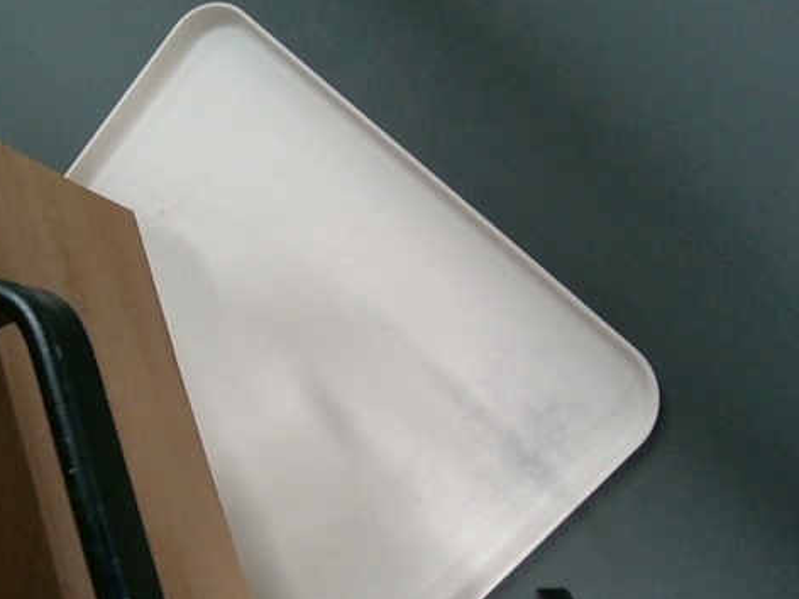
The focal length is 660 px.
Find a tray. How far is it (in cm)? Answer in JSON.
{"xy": [410, 401], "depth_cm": 37.6}
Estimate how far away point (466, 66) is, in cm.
37.1
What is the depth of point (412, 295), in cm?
37.7
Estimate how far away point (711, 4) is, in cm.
33.5
